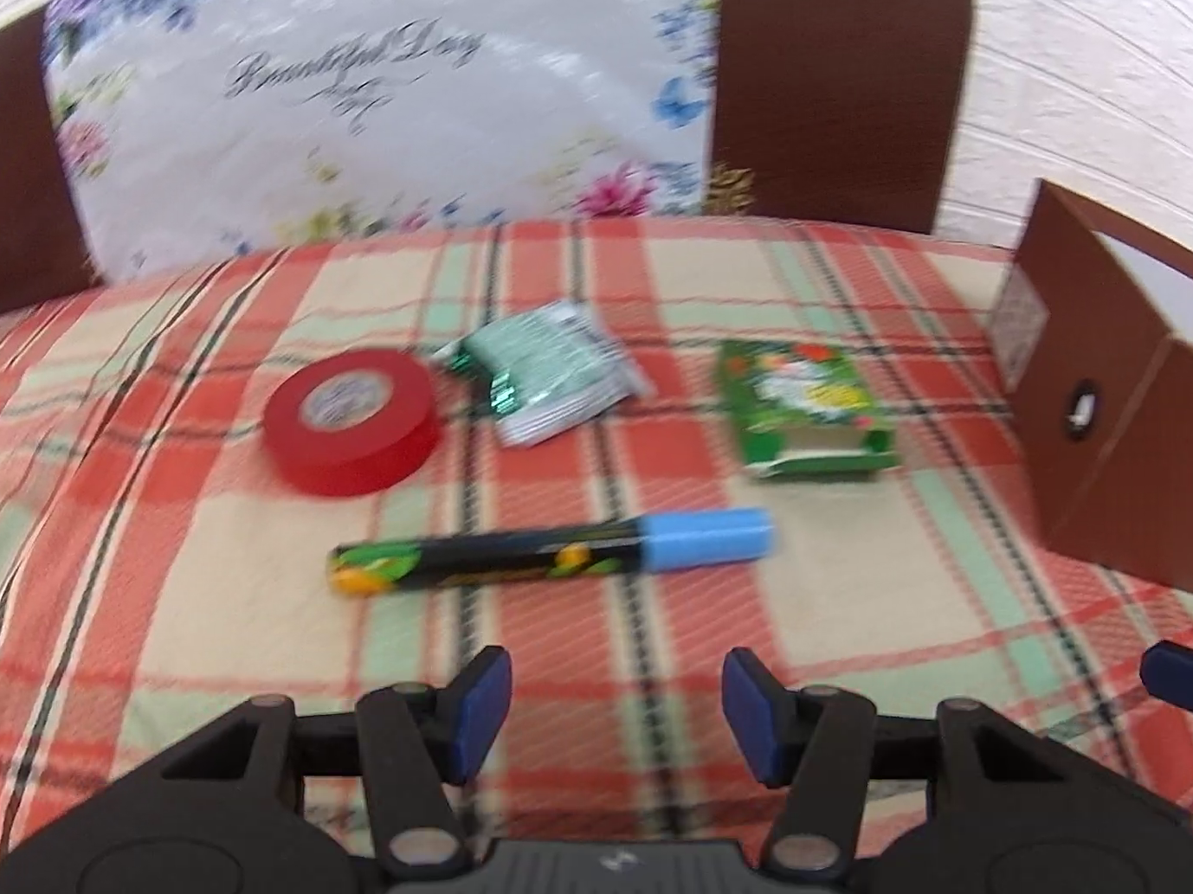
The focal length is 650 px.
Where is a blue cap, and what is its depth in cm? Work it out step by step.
Position in the image: (678, 541)
Edge pixels: (704, 511), (709, 564)
Apparent span = √((709 - 704)² + (564 - 511)²) = 53 px
Actual span ≈ 1.6 cm
Distance = focal length × actual span / apparent span = 650 × 1.6 / 53 = 19.6 cm
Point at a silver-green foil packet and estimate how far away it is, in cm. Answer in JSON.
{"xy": [553, 369], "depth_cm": 23.4}
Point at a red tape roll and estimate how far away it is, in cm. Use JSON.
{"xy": [351, 423], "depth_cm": 21.8}
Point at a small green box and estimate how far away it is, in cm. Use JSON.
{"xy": [803, 415], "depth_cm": 22.9}
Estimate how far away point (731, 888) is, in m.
0.06
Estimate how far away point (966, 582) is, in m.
0.20
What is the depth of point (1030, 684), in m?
0.17
